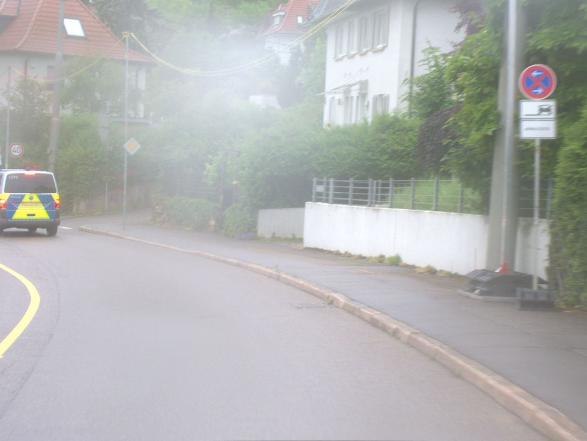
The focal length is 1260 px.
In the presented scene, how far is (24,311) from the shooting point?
16.1m

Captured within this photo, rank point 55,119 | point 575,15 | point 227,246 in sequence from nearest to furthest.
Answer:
point 575,15
point 227,246
point 55,119

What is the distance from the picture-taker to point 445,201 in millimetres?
21562

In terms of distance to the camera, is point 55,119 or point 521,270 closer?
point 521,270

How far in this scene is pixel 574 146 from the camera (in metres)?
16.1

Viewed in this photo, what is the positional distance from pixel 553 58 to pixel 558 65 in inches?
4.9

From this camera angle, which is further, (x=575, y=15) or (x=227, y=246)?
(x=227, y=246)

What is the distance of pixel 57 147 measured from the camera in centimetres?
5903

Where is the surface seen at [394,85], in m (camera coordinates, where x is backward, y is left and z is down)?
(-41.55, -3.35, -4.42)

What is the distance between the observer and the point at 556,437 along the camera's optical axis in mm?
7683

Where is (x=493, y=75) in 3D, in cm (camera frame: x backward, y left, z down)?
(-1765, -282, -202)

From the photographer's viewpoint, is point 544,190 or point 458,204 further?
point 458,204

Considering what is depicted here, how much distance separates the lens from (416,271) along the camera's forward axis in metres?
21.6

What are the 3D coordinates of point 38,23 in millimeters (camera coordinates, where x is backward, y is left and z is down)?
(-71912, 14553, -11154)

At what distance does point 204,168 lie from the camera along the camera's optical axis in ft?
150

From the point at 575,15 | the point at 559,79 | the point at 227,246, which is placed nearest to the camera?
the point at 559,79

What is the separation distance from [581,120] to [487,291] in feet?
8.46

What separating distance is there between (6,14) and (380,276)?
56890 millimetres

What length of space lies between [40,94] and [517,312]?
47318 mm

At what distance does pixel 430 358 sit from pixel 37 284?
10336 mm

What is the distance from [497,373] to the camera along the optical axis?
9732 mm

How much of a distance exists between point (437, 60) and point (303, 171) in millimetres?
6537

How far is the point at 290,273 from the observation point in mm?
20516
